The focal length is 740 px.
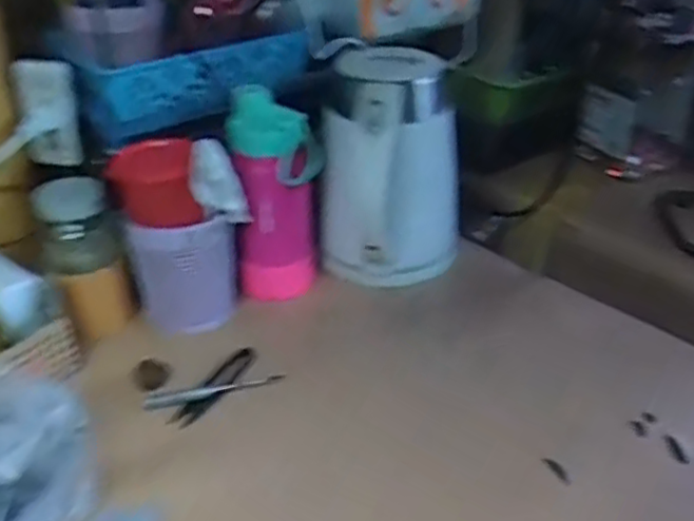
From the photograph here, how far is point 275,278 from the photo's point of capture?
2.415 feet

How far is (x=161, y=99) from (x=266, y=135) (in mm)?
109

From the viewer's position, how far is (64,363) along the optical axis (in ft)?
2.128

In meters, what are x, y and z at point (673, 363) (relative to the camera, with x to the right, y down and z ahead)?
(0.293, 0.092, 0.664)

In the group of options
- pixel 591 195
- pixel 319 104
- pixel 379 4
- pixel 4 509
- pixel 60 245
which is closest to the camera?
pixel 4 509

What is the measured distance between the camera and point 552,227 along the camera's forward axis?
0.912 m

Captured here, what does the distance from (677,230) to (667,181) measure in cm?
14.4

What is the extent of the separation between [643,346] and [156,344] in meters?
0.462

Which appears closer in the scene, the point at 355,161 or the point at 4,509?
the point at 4,509

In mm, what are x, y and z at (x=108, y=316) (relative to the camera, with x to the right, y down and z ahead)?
(-226, 53, 699)

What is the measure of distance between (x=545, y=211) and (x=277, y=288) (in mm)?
371

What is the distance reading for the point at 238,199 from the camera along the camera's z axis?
2.156 ft

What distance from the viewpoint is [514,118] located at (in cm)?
99.4

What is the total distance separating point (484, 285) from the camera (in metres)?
0.756

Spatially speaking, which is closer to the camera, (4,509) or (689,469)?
(4,509)

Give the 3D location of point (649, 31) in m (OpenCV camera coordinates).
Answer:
(0.372, -0.283, 0.912)

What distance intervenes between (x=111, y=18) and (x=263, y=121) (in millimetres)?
159

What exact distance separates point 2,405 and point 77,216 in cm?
18.2

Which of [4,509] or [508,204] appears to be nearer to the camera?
[4,509]

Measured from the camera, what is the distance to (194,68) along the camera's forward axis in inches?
27.07

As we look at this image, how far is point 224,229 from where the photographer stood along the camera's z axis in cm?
69.0

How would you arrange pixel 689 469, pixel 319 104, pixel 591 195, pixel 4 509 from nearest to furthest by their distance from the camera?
1. pixel 4 509
2. pixel 689 469
3. pixel 319 104
4. pixel 591 195

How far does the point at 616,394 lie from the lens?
632 mm
